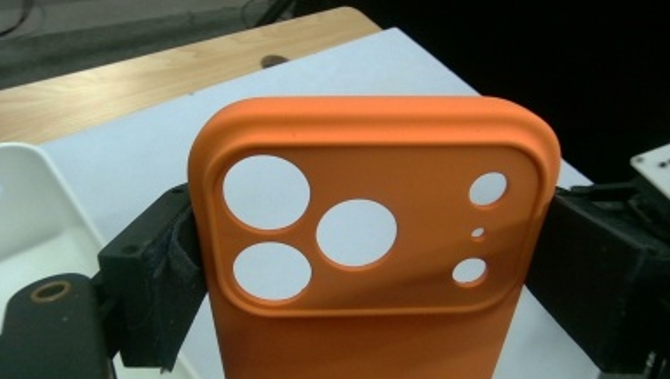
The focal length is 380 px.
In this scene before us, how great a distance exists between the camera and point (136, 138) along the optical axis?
0.370 metres

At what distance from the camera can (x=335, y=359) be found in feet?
0.281

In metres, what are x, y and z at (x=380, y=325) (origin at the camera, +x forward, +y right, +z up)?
(0.082, 0.010, -0.030)

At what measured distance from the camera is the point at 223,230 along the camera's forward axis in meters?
0.070

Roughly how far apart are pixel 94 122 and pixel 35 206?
0.531 feet

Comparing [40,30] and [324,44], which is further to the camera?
[40,30]

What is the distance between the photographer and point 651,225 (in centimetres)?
33.0

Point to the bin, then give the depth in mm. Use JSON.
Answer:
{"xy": [7, 212], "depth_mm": 244}

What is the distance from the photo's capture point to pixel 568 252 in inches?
2.86

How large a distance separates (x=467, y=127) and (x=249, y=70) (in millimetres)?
492

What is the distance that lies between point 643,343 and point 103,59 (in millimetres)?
1593

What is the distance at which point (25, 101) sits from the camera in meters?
0.373

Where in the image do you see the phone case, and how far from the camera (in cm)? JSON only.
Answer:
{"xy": [373, 273], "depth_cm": 7.6}

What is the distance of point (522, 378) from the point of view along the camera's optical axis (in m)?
0.343

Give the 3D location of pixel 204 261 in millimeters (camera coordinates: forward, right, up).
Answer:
(75, -26, -15)

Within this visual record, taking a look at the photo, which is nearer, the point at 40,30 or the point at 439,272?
the point at 439,272

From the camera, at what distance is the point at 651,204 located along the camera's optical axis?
32.9cm

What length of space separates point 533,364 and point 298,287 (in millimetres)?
232

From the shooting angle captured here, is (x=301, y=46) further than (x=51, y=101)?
Yes
